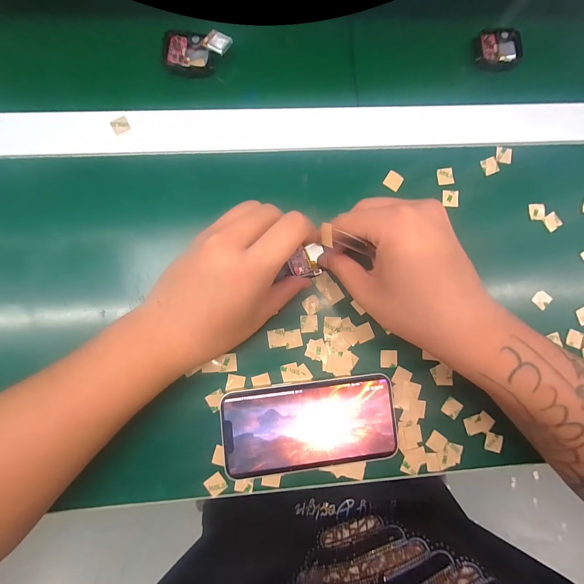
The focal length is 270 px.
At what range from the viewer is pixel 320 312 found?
0.240 metres

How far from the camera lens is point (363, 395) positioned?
9.06 inches

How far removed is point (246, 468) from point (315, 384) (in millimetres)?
87

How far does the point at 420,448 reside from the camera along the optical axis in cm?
23.7

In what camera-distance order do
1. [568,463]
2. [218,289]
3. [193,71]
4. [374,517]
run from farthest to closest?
[193,71] > [374,517] > [568,463] > [218,289]

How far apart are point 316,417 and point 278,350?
6.3 centimetres

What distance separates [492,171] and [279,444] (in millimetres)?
318

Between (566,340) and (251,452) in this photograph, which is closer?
(251,452)

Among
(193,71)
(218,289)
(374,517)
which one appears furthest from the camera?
(193,71)

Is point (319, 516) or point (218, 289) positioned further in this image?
point (319, 516)

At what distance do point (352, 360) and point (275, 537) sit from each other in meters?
0.153

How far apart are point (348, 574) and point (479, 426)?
16.0 cm

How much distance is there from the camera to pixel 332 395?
8.96 inches

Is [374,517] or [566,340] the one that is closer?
[374,517]

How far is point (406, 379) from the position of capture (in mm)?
240

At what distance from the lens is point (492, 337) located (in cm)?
16.0

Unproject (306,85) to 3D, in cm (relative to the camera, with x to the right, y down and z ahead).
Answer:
(5.2, -73.8, 96.3)

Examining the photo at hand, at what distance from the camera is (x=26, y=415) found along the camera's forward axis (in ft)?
0.559

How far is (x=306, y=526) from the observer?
228mm

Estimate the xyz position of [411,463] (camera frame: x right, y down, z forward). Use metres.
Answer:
(0.104, 0.150, 0.235)

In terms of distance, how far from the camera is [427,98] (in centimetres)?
82.3

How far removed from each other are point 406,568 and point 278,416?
0.442 ft

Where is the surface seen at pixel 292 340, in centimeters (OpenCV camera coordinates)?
(0.0, 4.3, 23.7)
